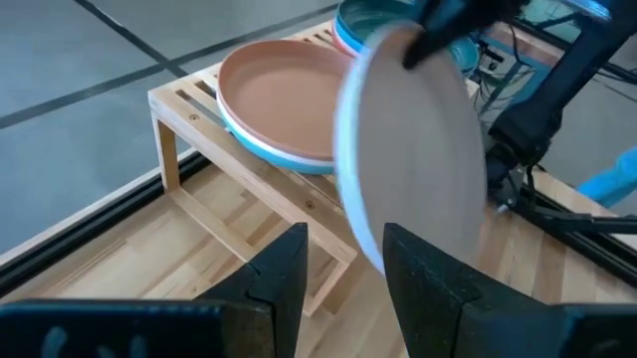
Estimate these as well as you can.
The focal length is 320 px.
Are the camera and the peach plate seen at (284,89) separated by more than 0.5 ft? (yes/no) Yes
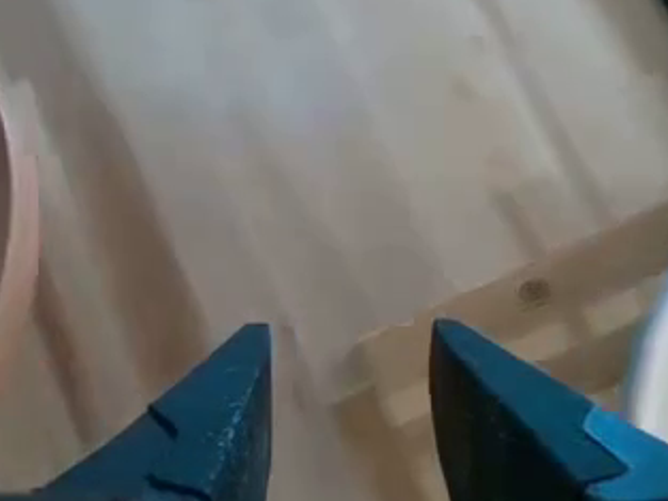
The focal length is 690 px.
Are the camera and point (297,146) separated by more than 1.8 ft? (yes/no) No
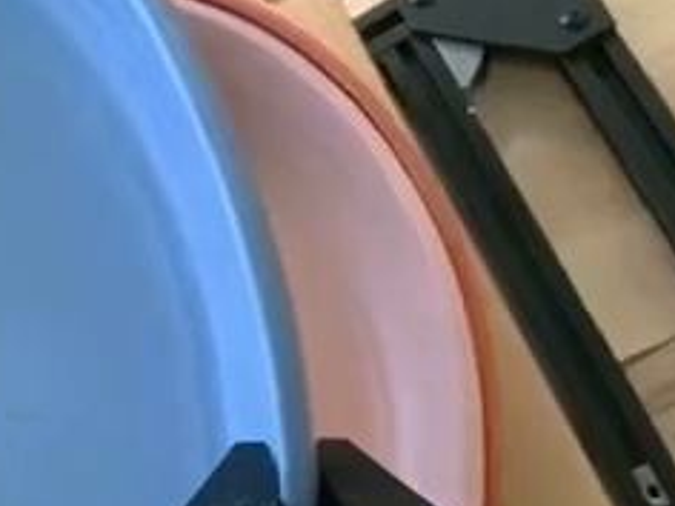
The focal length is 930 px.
Are the camera and point (72,427) separated by more than 1 ft? (yes/no) No
